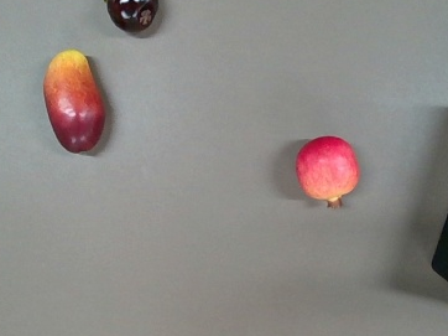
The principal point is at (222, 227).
1. What are the coordinates, in mm, of the plain red pomegranate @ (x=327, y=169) in a camera-centered frame with axes x forward, y right, z down?
(559, 122, -68)
